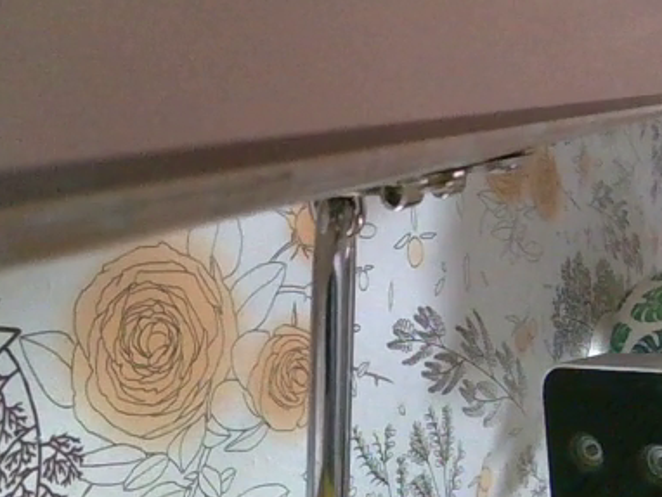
### Point (607, 154) to point (196, 482), how far in millimeters?
299 millimeters.

### Depth-wise, point (607, 154) or point (172, 374): which comes first?
Point (172, 374).

### Judging by depth only, is point (356, 432) nearer to the viewer than point (196, 482)?
No.

### Tell me the distance from the viewpoint to point (565, 286). Report lengths in millimeters.
315 millimeters.

### Point (77, 381) closer than 60 millimeters to the lens?
No.

